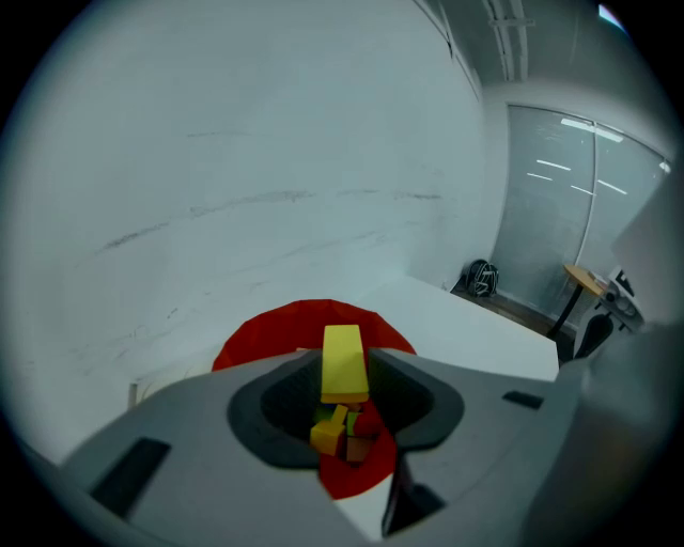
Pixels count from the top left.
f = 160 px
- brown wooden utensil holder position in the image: Not in the image.
- point-to-point distance the red container at 268,334–the surface at 229,358: 5.3 cm.
- nearer item, the surface at 475,211 vs the surface at 370,196: The surface at 370,196.
